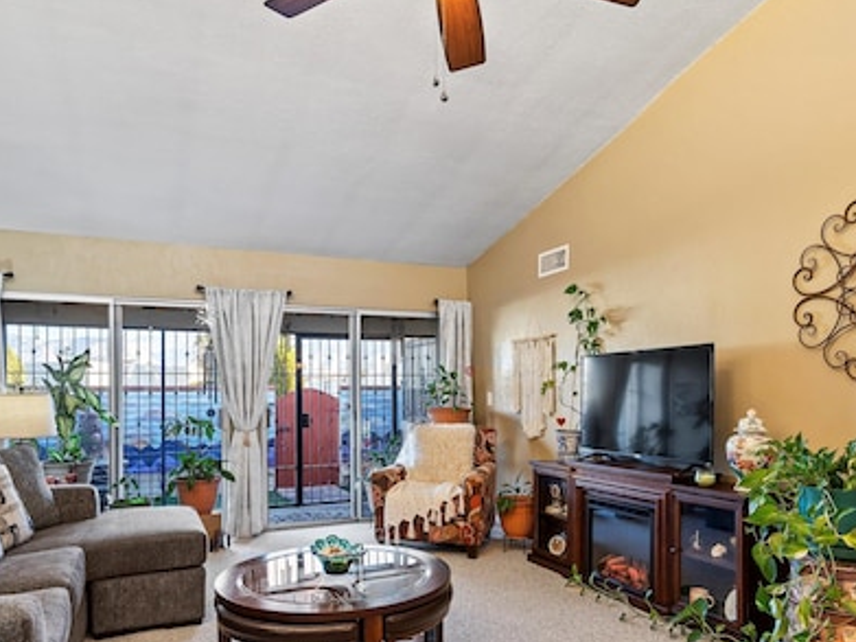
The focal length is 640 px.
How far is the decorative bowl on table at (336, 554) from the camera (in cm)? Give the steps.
Edge pixels: (310, 551), (364, 551)
Actual size ≈ 23.4 cm
Size in pixels = 364 - 310 = 54 px
Depth = focal length * actual size / size in pixels = 640 * 23.4 / 54 = 277.3 cm
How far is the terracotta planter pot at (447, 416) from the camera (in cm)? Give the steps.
Edge pixels: (428, 415), (471, 415)
Actual size ≈ 38.1 cm
Size in pixels = 471 - 428 = 43 px
Depth = focal length * actual size / size in pixels = 640 * 38.1 / 43 = 567.1 cm
